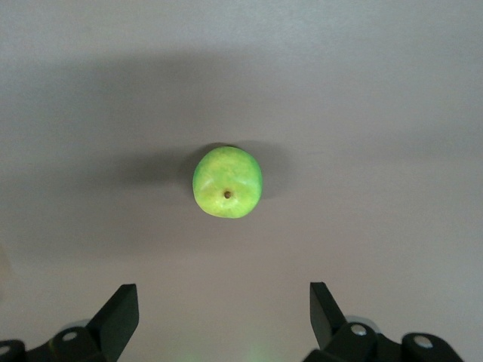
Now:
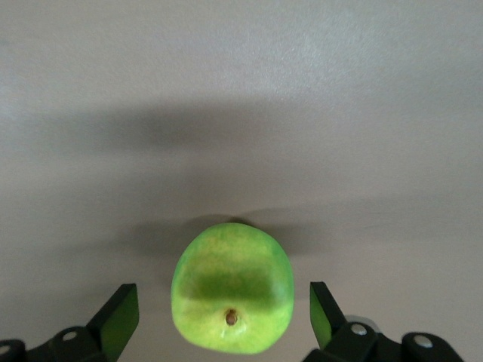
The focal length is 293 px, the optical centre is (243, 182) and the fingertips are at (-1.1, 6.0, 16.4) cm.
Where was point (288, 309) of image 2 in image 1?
[258, 190]
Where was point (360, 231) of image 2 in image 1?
[306, 155]
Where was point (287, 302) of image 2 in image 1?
[258, 188]
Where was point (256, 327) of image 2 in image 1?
[240, 199]
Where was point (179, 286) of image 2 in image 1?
[199, 177]
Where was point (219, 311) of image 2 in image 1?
[221, 189]
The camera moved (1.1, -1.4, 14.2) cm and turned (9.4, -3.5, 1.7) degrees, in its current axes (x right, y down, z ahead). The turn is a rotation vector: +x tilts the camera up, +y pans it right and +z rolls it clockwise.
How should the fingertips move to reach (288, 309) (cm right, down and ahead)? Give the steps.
Match in image 1: (258, 190)
Lens distortion: small
Corrected for the turn = (258, 190) rotated by (-9.4, 3.5, -1.7) degrees = (277, 238)
Disparity in y = 238 - 309 = -71 px
Pixels from centre = 238 - 182 = 56 px
Depth = (focal length * move down - pixels from centre * move ahead) / disparity = (293 * (-1.4) - 56 * 14.2) / (-71) = (-410.2 - 795.2) / (-71) = -1205.4 / (-71) = 17.0 cm
Right of the camera = (x - centre x) * depth / focal length = (288 - 243) * 17.0 / 293 = 2.6 cm
Down from the camera = (y - centre y) * depth / focal length = (309 - 182) * 17.0 / 293 = 7.4 cm
From the fingertips = (right, down, depth) - fingertips = (2.6, 7.4, 17.0) - (-1.1, 6.0, 16.4) = (3.7, 1.4, 0.6) cm
If I closed now, would that point be between the fingertips? maybe
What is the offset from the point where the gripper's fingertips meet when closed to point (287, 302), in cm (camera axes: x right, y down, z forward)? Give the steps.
Match in image 1: (258, 188)
Lens distortion: small
Corrected for the turn = (258, 188) rotated by (-9.4, 3.5, -1.7) degrees = (277, 236)
Disparity in y = 236 - 302 = -66 px
Pixels from centre = 236 - 182 = 54 px
Depth = (focal length * move down - pixels from centre * move ahead) / disparity = (293 * (-1.4) - 54 * 14.2) / (-66) = (-410.2 - 766.8) / (-66) = -1177 / (-66) = 17.8 cm
Right of the camera = (x - centre x) * depth / focal length = (287 - 243) * 17.8 / 293 = 2.7 cm
Down from the camera = (y - centre y) * depth / focal length = (302 - 182) * 17.8 / 293 = 7.3 cm
From the fingertips = (right, down, depth) - fingertips = (2.7, 7.3, 17.8) - (-1.1, 6.0, 16.4) = (3.8, 1.3, 1.4) cm
If I closed now, would that point be between the fingertips? maybe
